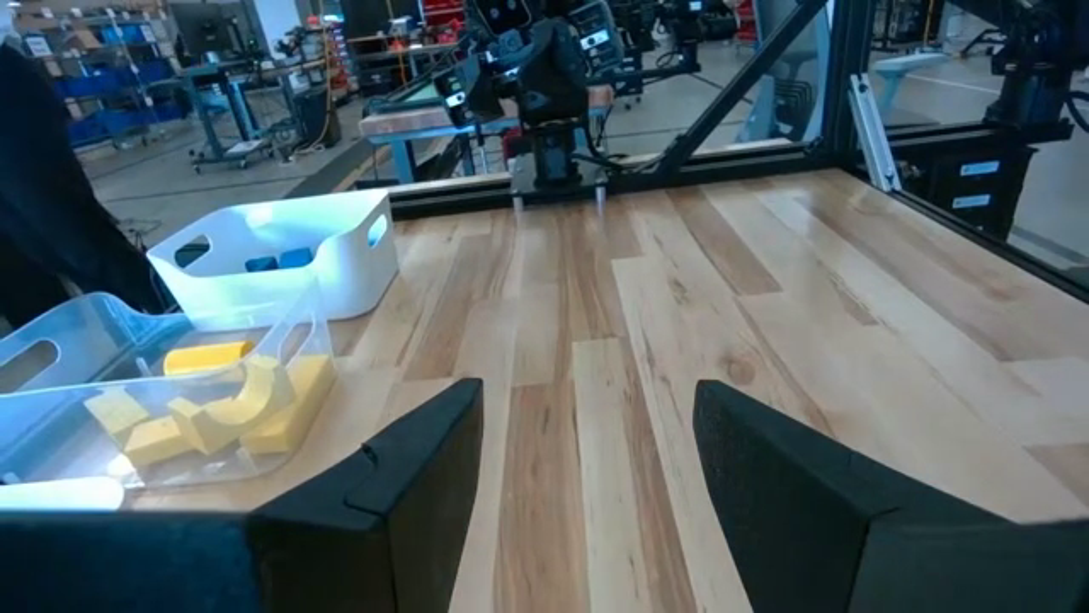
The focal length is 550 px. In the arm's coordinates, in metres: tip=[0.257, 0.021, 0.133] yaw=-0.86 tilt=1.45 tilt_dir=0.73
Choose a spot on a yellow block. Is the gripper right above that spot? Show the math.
Yellow block: pixel (278, 436)
Going straight down, the gripper lands: below the picture
Offset right in the picture ≈ -0.201 m
Offset up in the picture ≈ 0.181 m
Picture right, in the arm's axes = (cos(yaw), sin(yaw)) = (cos(-0.86), sin(-0.86)) = (0.652, -0.758)
Picture up, in the arm's axes = (-sin(yaw), cos(yaw)) = (0.758, 0.652)
Move = offset right × picture right + offset up × picture up = -0.201 × (0.652, -0.758) + 0.181 × (0.758, 0.652) = (0.006, 0.270) m
New position = tip + move = (0.257, 0.021) + (0.006, 0.270) = (0.263, 0.291) m
Distance to move = √(0.006² + 0.270²) = 0.270 m
Lined up (within 0.02 m)? 0.270 ≥ 0.02, so no
